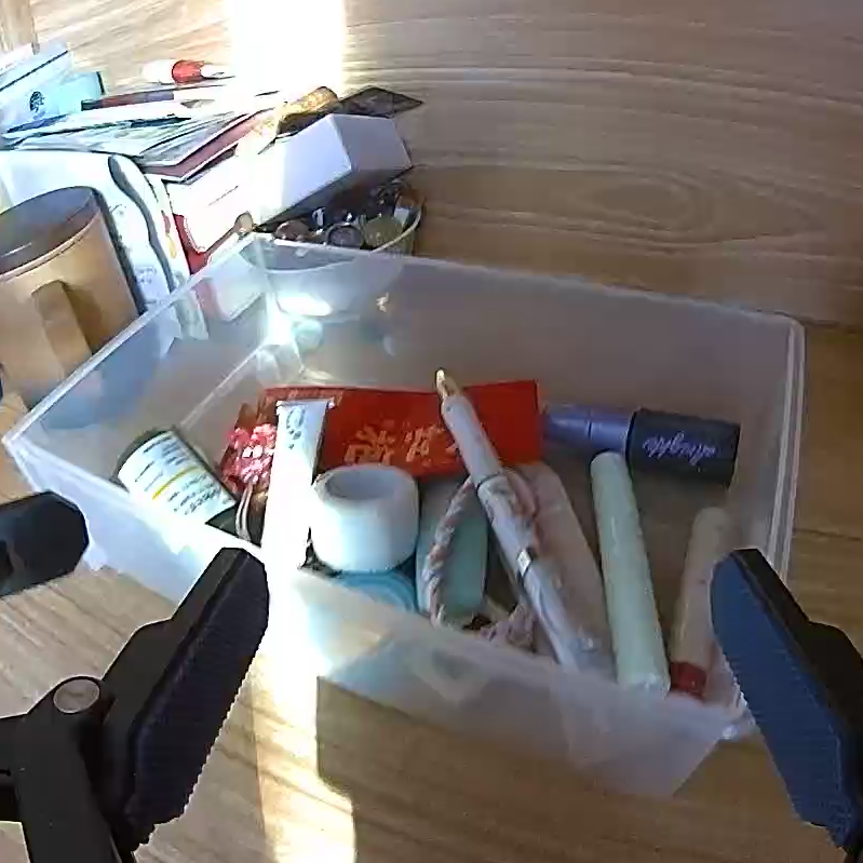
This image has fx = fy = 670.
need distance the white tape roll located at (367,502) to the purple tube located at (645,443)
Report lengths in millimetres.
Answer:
It comes to 111mm.
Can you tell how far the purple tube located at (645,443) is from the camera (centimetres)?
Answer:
Approximately 26cm.
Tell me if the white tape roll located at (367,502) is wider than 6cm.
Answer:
nope
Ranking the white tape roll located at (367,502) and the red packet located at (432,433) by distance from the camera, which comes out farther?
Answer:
the red packet
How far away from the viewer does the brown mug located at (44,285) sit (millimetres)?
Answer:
Its depth is about 271mm.
